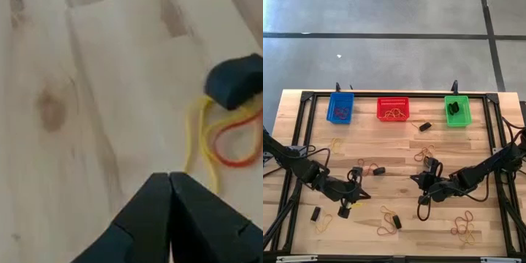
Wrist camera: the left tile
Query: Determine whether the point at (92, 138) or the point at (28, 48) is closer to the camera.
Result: the point at (92, 138)
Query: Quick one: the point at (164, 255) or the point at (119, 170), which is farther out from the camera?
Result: the point at (119, 170)
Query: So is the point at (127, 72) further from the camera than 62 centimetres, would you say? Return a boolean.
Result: false
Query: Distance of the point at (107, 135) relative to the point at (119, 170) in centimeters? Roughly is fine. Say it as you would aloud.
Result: three centimetres
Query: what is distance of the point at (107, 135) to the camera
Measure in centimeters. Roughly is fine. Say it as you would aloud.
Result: twenty-six centimetres
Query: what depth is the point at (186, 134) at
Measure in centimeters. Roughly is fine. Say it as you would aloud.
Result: twenty-five centimetres
